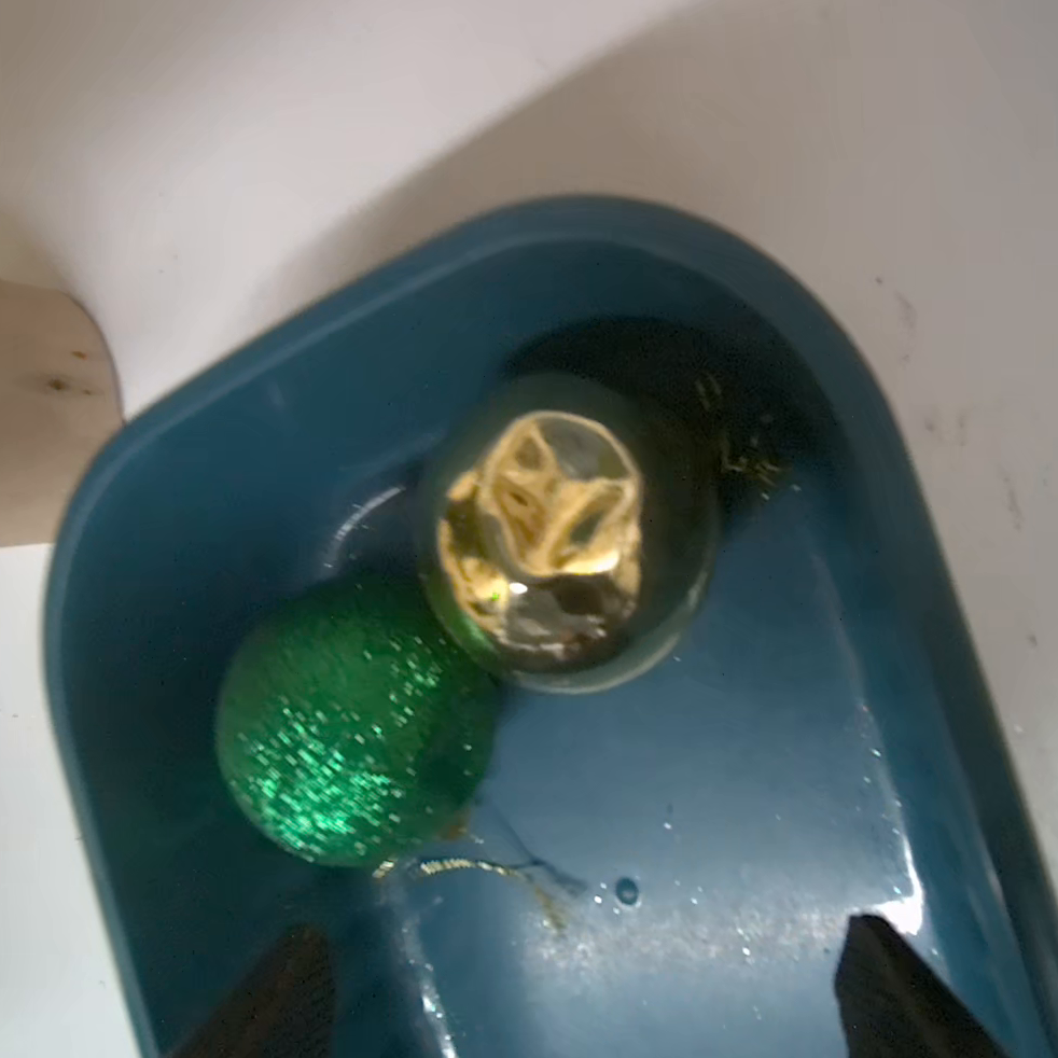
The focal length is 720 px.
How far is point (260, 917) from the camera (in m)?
0.174
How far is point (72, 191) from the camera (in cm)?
21.7
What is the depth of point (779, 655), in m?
0.158
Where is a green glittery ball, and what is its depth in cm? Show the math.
Pixel: (355, 708)
Endpoints: (266, 619), (439, 834)
Span in the image = sqrt((439 - 266)^2 + (834 - 619)^2) = 276 px
Actual span: about 5.7 cm
Depth = focal length * actual span / span in the image = 720 * 5.7 / 276 = 14.9 cm
